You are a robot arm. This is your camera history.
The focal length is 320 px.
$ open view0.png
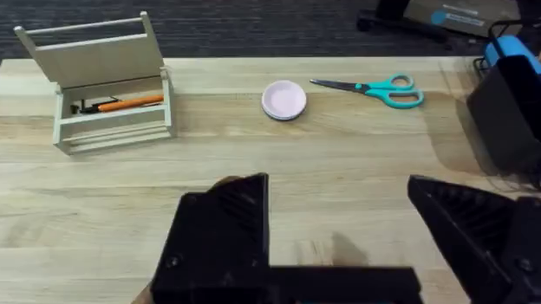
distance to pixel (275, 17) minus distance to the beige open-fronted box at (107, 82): 137.7 cm
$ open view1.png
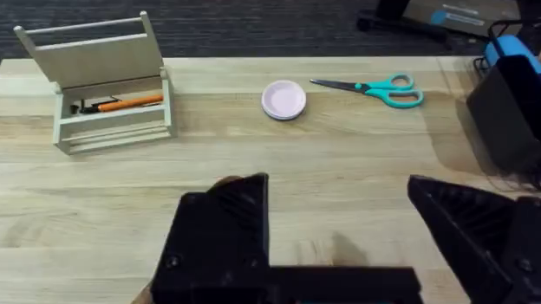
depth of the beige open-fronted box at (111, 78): 54.7 cm
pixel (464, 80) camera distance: 62.0 cm
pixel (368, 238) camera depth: 48.2 cm
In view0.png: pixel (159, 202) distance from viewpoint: 50.3 cm
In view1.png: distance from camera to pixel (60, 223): 48.4 cm
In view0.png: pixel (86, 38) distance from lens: 180.7 cm
